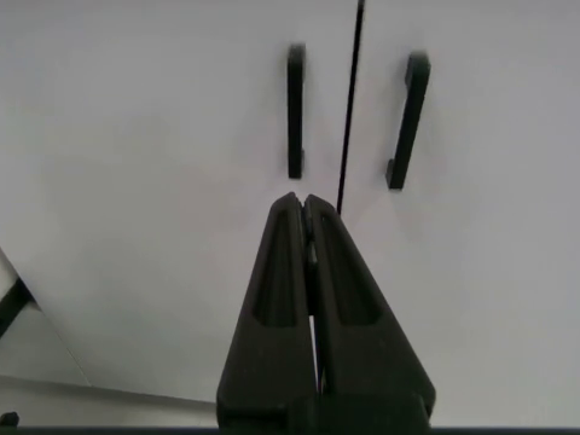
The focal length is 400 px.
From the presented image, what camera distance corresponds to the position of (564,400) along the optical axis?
0.56 meters

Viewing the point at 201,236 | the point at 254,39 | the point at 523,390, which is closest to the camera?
the point at 254,39

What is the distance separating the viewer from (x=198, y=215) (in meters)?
0.40

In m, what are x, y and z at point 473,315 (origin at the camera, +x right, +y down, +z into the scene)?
(0.211, 0.115, 0.461)

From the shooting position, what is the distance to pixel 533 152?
1.082 feet

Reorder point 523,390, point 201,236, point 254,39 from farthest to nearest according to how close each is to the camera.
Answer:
point 523,390 > point 201,236 > point 254,39

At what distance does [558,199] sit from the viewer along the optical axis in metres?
0.36

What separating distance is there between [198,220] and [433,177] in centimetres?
22.9

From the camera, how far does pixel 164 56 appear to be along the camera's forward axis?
0.30m

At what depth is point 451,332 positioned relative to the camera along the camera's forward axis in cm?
48.5

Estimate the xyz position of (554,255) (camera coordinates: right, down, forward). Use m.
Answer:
(0.262, 0.038, 0.398)

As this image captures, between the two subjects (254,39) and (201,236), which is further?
(201,236)

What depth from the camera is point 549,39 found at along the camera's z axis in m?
0.28

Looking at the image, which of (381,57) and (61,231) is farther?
(61,231)

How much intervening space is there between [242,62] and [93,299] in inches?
14.57

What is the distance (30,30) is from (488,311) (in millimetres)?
521

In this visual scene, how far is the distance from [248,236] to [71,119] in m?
0.20

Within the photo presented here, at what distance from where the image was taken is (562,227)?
1.231ft

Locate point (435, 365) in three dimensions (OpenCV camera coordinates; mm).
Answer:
(192, 197, 526)

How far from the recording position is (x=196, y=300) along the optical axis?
1.572 feet

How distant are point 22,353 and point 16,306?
14.2cm

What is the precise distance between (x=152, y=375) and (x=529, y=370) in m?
0.54
